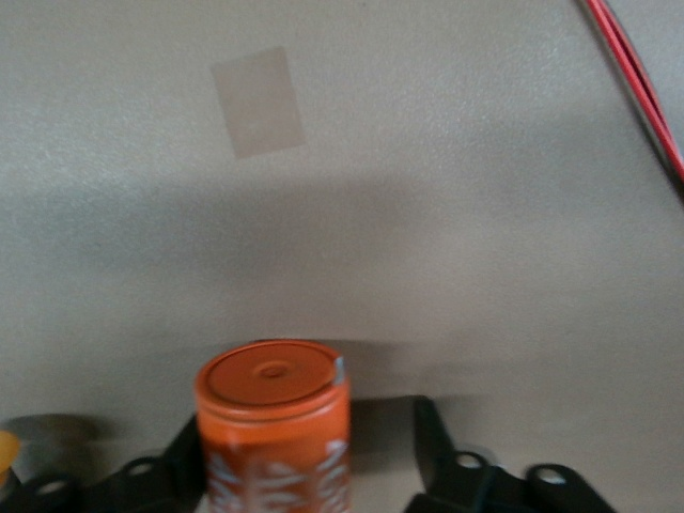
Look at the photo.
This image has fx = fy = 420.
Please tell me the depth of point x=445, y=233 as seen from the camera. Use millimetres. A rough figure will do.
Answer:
roughly 137mm
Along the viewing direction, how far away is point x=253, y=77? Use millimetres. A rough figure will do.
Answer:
roughly 128mm
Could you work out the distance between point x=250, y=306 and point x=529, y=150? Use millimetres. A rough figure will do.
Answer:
roughly 105mm
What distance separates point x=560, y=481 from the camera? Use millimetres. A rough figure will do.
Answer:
roughly 98mm
